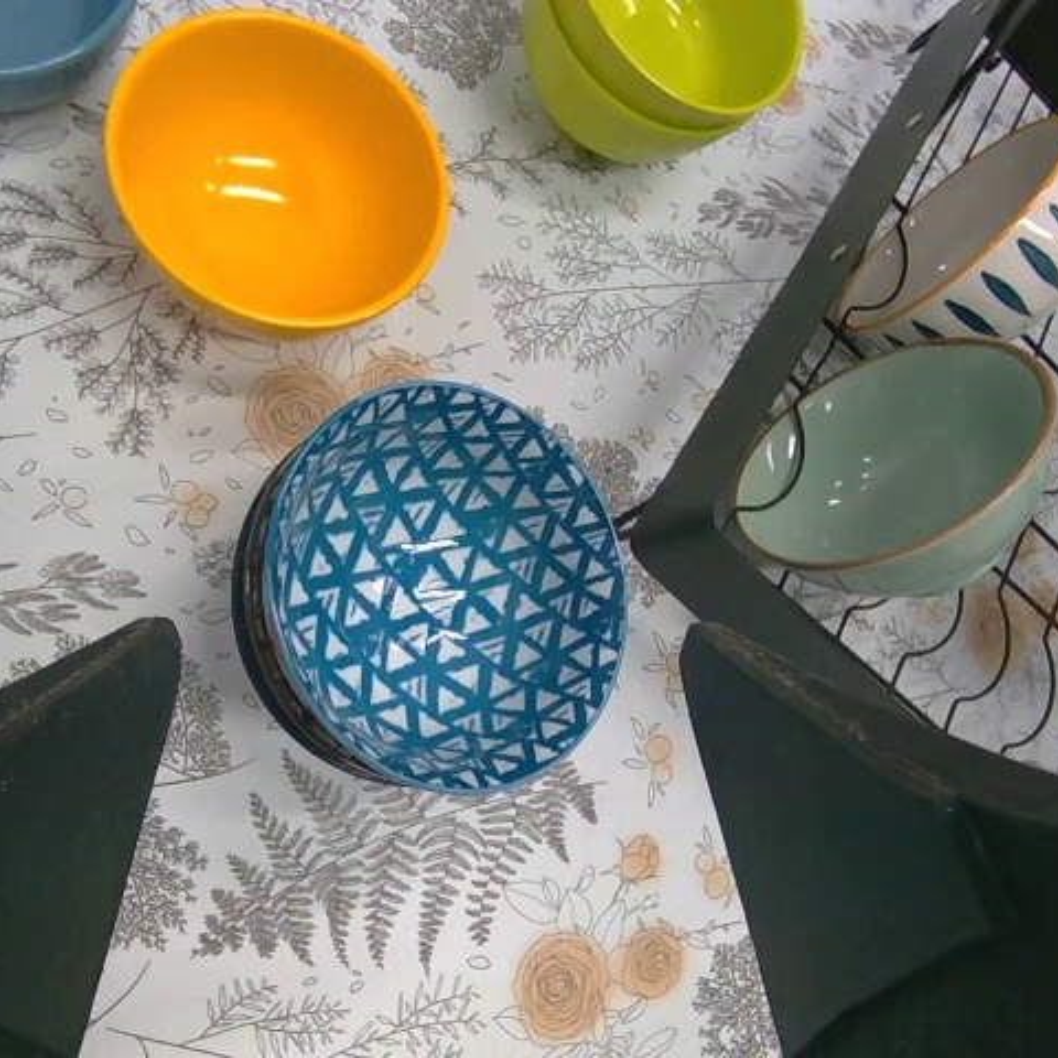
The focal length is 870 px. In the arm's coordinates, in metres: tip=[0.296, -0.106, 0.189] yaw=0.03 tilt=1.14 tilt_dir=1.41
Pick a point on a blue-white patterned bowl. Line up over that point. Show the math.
Blue-white patterned bowl: at (446, 574)
Going straight down, the gripper lands at: (251, 687)
Gap right in the image ~ 0.056 m
Gap up in the image ~ 0.036 m
Image right, in the arm's axes = (cos(yaw), sin(yaw)) = (cos(0.03), sin(0.03)) = (1.000, 0.030)
Image up, in the arm's axes = (-sin(yaw), cos(yaw)) = (-0.030, 1.000)
Move = gap right * image right + gap up * image up = 0.056 * (1.000, 0.030) + 0.036 * (-0.030, 1.000) = (0.055, 0.038) m
Target = tip + move = (0.296, -0.106) + (0.055, 0.038) = (0.351, -0.068) m
Distance to move = sqrt(0.055**2 + 0.038**2) = 0.067 m
Lined up before moving (within 0.02 m)? 0.067 >= 0.02, so no
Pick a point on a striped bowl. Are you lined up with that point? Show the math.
Striped bowl: at (999, 241)
Going straight down, the gripper lands at: (251, 687)
Gap right in the image ~ 0.253 m
Gap up in the image ~ 0.165 m
Image right, in the arm's axes = (cos(yaw), sin(yaw)) = (cos(0.03), sin(0.03)) = (1.000, 0.030)
Image up, in the arm's axes = (-sin(yaw), cos(yaw)) = (-0.030, 1.000)
Move = gap right * image right + gap up * image up = 0.253 * (1.000, 0.030) + 0.165 * (-0.030, 1.000) = (0.248, 0.173) m
Target = tip + move = (0.296, -0.106) + (0.248, 0.173) = (0.544, 0.067) m
Distance to move = sqrt(0.248**2 + 0.173**2) = 0.302 m
Lined up (within 0.02 m)? 0.302 >= 0.02, so no
